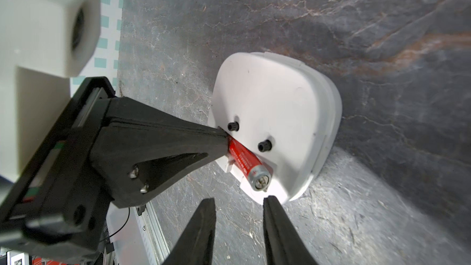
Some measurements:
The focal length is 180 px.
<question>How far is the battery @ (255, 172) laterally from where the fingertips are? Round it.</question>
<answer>Right by 1 centimetre.</answer>
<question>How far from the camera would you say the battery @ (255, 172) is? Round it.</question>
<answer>11 centimetres.</answer>
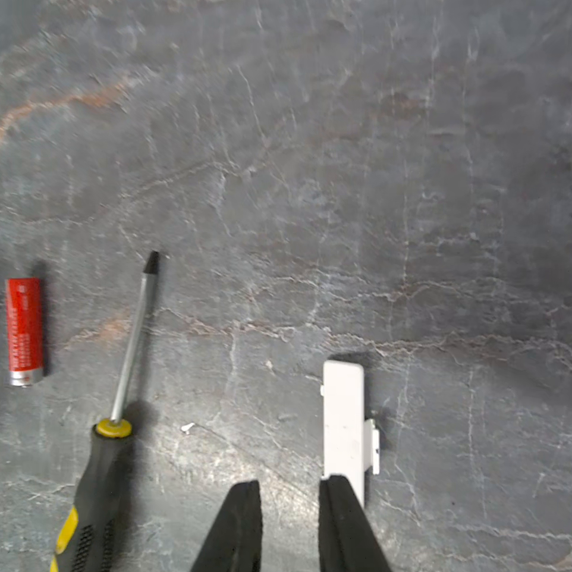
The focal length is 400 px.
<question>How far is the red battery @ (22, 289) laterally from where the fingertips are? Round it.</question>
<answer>Left by 13 centimetres.</answer>
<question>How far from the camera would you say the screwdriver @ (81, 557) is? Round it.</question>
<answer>17 centimetres.</answer>
